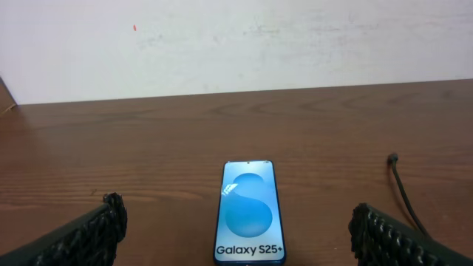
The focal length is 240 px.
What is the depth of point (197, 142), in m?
0.427
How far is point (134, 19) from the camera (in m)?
0.516
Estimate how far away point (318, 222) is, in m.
0.280
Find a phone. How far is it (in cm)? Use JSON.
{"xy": [248, 244], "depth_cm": 25.1}
